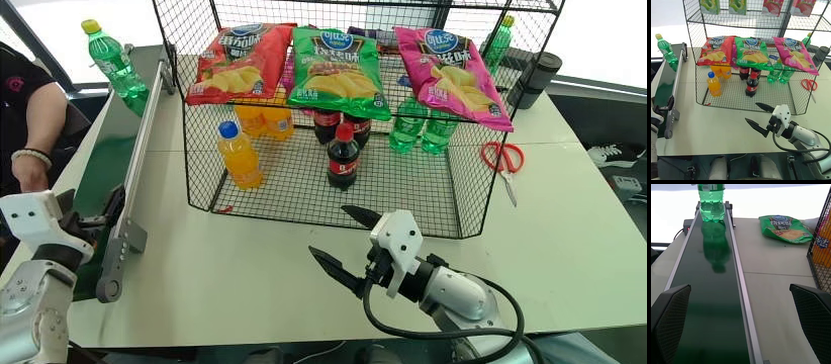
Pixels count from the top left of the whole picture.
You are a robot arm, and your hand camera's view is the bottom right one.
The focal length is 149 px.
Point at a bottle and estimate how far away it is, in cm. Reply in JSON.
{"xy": [711, 203], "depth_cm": 35.0}
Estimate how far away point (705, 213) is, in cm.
36.9
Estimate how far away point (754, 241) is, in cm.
42.9
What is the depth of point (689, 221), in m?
0.49
